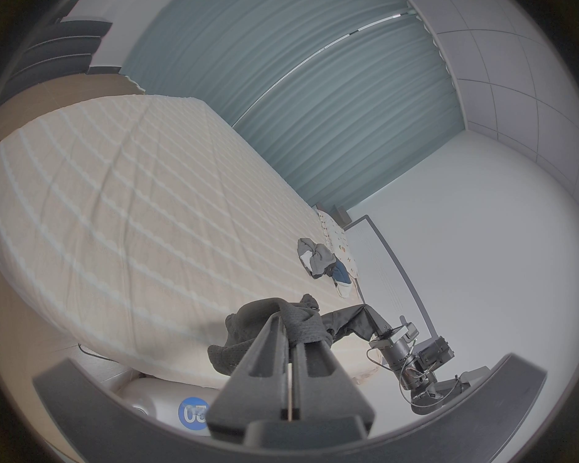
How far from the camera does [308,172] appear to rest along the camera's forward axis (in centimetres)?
173.2

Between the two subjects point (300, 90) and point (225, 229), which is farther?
point (300, 90)

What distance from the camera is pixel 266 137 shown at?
1459mm

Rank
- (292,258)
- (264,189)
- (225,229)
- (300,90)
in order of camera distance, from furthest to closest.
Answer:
(300,90) > (264,189) > (292,258) > (225,229)

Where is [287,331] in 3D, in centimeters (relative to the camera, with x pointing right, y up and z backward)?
(-0.1, -5.2, -7.5)

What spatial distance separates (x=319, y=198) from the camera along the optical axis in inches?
77.65

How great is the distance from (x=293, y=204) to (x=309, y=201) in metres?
0.820

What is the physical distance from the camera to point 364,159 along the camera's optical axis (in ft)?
5.411

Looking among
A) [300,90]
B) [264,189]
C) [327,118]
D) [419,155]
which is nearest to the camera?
[264,189]

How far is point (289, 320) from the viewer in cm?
8.2

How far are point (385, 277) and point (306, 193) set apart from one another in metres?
1.259

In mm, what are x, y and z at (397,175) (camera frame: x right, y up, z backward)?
(1417, 733, -1783)

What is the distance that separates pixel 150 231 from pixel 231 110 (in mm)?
1535

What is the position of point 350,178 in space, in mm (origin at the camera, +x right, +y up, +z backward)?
(739, 640, -1809)

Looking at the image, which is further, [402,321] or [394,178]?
[394,178]

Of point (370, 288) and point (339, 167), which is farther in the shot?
point (339, 167)

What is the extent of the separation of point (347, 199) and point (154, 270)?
2093 mm

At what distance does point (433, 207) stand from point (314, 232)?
1.261 meters

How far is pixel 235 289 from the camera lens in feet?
1.287

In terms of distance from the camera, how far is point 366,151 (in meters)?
1.585

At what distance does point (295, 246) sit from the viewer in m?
0.840

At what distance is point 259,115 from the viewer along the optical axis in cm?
131.4

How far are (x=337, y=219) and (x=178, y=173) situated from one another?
1.845 m
